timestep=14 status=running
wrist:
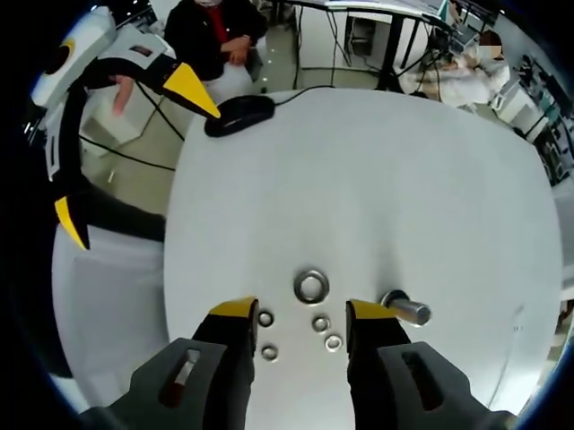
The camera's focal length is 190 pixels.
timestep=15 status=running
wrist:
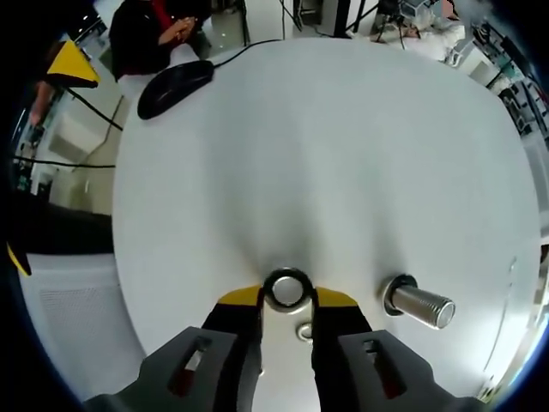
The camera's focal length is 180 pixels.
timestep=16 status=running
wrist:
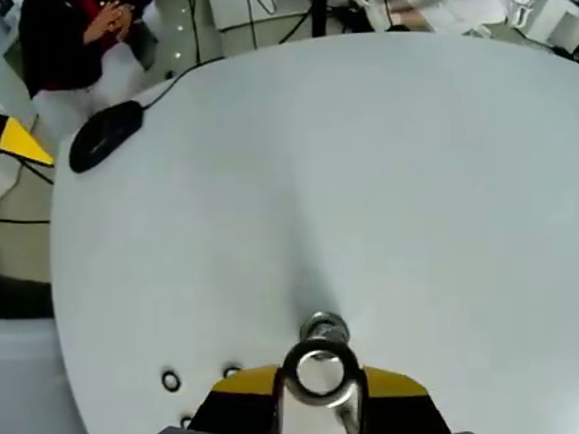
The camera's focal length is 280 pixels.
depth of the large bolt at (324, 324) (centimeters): 18
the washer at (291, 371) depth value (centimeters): 11
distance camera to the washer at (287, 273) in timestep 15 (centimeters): 12
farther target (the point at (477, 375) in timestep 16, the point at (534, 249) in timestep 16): point at (534, 249) in timestep 16
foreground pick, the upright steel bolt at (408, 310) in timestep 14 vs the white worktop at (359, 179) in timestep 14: upright steel bolt
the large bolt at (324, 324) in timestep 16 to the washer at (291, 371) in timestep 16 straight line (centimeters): 7
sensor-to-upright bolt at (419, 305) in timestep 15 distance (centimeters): 7
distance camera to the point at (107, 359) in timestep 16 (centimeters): 19
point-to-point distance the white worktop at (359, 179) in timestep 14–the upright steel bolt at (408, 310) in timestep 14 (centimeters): 15
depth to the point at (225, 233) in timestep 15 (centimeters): 13
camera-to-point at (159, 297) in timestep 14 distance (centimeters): 19
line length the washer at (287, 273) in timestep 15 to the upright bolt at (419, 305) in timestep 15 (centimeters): 9
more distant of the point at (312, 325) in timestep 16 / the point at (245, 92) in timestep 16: point at (245, 92) in timestep 16
